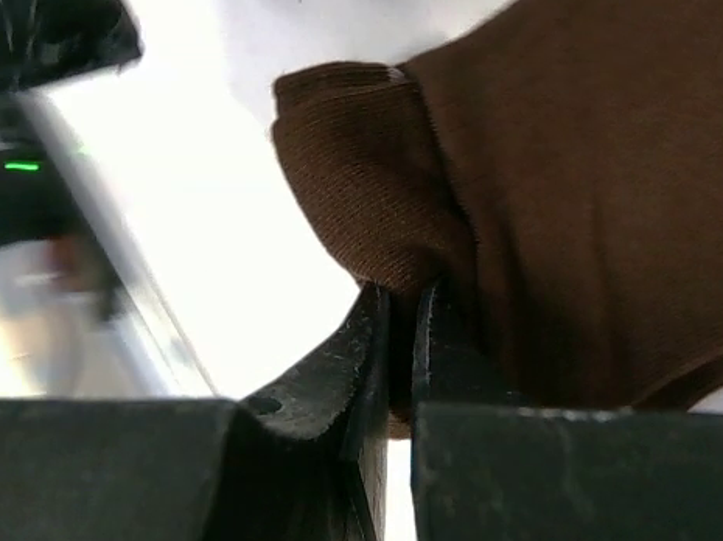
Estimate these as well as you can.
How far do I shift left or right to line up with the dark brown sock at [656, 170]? Right 4.4 centimeters
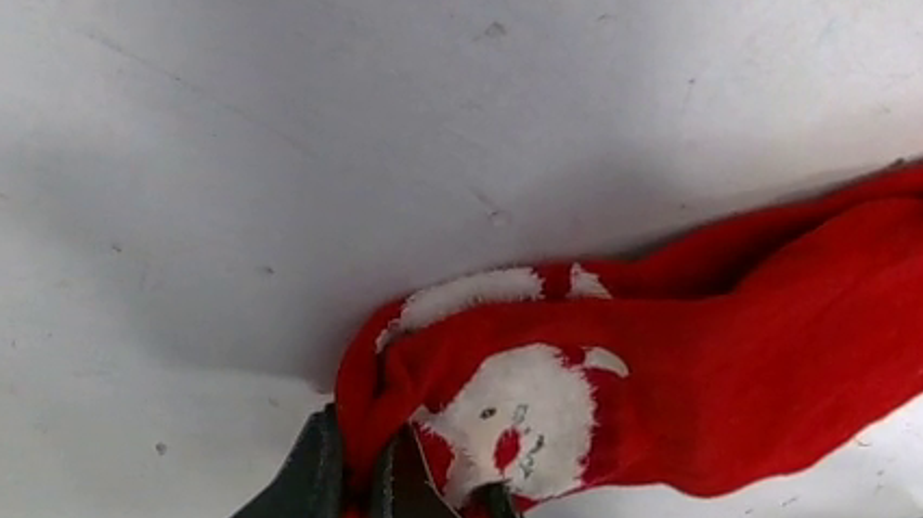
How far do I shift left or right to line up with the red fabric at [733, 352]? Right 6.6 centimeters
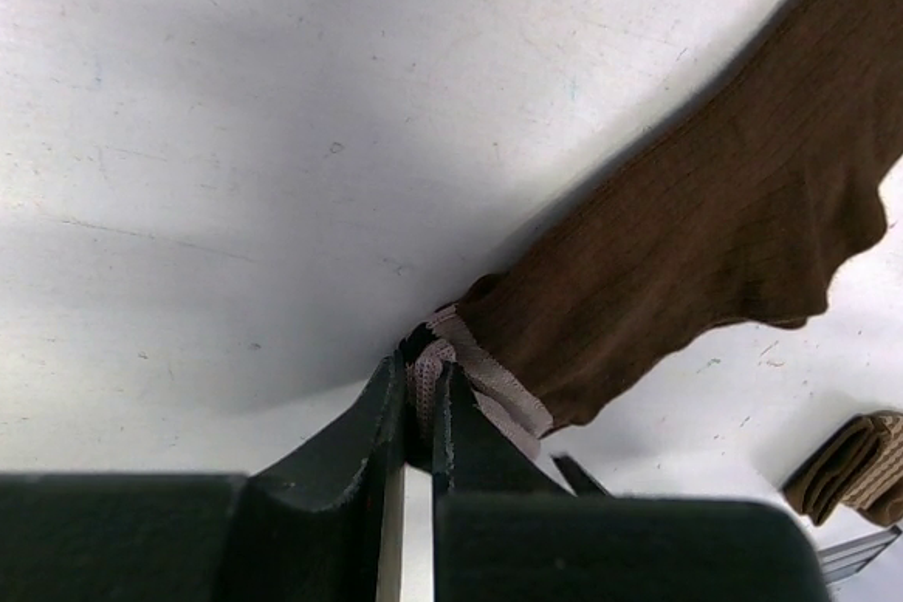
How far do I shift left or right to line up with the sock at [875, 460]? Right 23.7 centimeters
